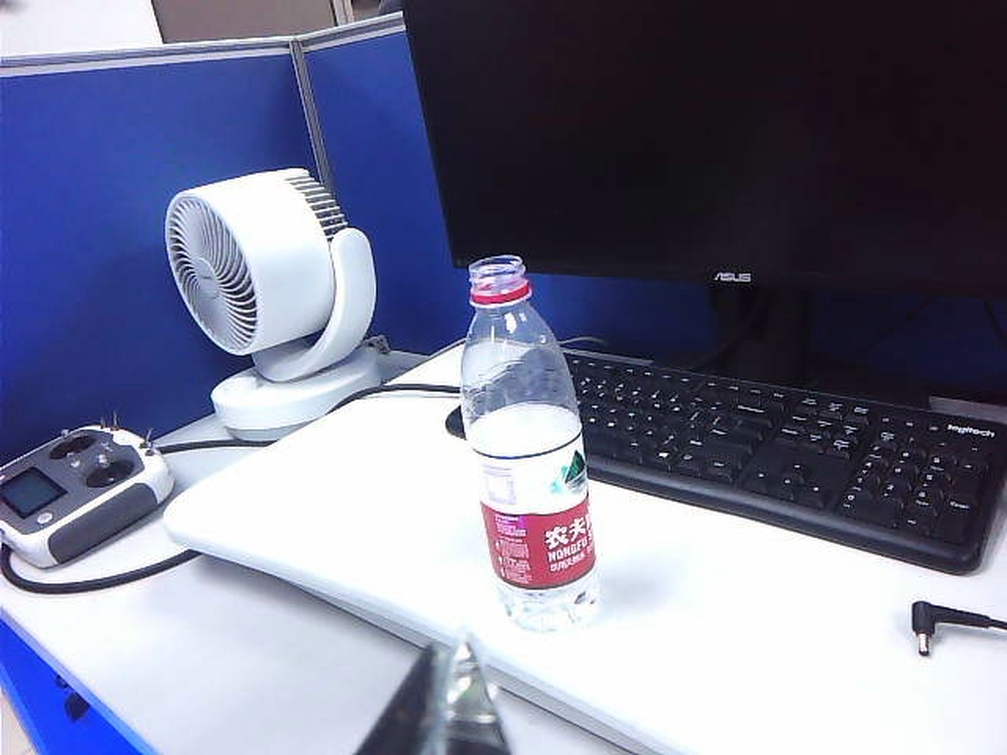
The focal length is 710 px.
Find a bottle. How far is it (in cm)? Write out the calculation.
Pixel: (520, 400)
Opposite edges: (476, 453), (579, 432)
Span in pixels = √((579 − 476)² + (453 − 432)²) = 105 px
Physical span ≈ 5.6 cm
Distance from the camera = focal length × physical span / span in pixels = 710 × 5.6 / 105 = 37.9 cm
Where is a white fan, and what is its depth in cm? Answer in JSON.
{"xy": [271, 266], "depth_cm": 77.4}
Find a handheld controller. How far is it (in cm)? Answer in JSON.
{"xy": [74, 491], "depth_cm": 69.9}
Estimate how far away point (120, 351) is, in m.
0.863
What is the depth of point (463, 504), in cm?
57.9
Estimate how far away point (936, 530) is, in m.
0.445
